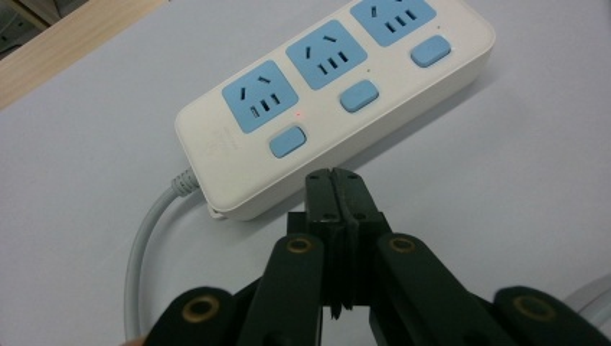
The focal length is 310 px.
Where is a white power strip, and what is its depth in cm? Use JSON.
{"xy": [339, 92], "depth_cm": 15.8}
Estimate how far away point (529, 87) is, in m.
0.169
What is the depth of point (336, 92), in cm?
15.8
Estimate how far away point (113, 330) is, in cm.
17.4
